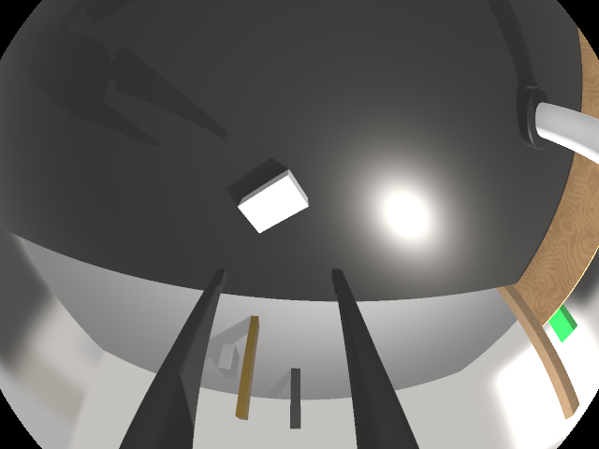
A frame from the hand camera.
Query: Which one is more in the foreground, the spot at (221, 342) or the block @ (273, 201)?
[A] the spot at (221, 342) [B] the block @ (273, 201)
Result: [B] the block @ (273, 201)
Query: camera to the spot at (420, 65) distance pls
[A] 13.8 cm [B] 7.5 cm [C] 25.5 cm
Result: [A] 13.8 cm
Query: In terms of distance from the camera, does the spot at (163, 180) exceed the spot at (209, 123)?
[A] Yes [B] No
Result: [A] Yes
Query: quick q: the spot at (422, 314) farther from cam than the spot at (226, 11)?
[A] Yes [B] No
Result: [A] Yes
